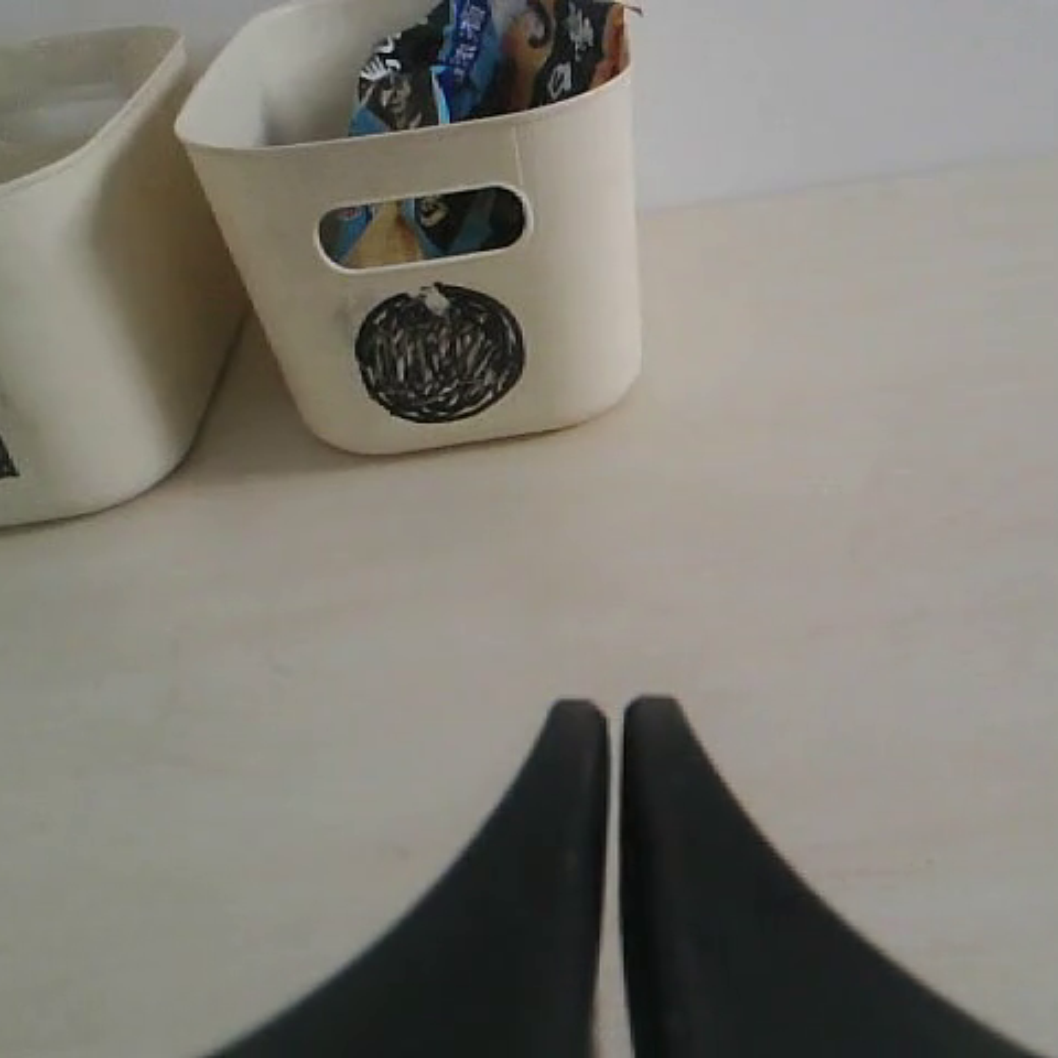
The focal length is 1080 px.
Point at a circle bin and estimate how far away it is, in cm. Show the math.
Location: (549, 307)
Endpoints: (223, 232), (633, 214)
Apparent span = sqrt((633 - 223)**2 + (232 - 214)**2) = 410 px
Physical span ~ 15.9 cm
Distance = focal length * physical span / apparent span = 1080 * 15.9 / 410 = 41.9 cm
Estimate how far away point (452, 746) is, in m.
0.347
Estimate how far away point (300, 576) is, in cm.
42.4
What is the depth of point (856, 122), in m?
0.638
